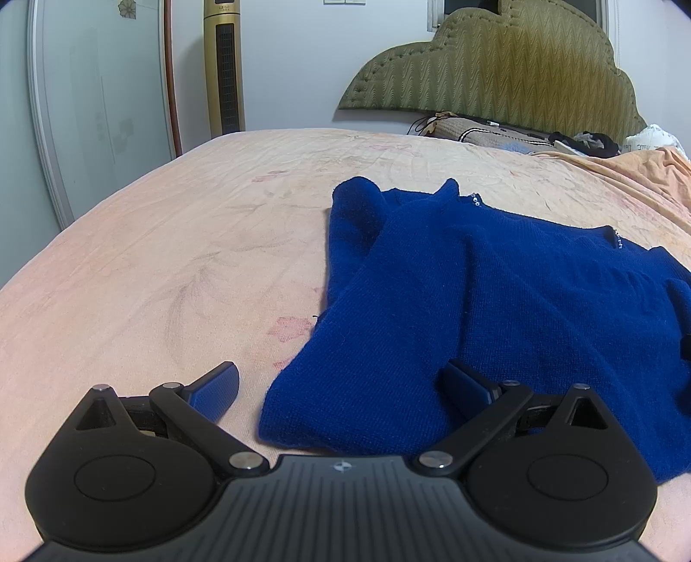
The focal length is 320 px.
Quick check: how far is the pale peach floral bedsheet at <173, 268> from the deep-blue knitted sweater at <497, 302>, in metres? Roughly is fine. Somewhere around 0.22 m.
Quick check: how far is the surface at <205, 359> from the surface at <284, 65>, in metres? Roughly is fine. Somewhere around 1.35 m.
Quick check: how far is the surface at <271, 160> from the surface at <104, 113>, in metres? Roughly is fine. Somewhere around 0.77 m.
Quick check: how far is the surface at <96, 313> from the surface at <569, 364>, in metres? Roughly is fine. Somewhere around 0.28 m.
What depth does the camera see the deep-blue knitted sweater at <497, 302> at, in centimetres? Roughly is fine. Close to 17 cm.
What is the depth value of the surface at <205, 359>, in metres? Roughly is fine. Depth: 0.15 m.
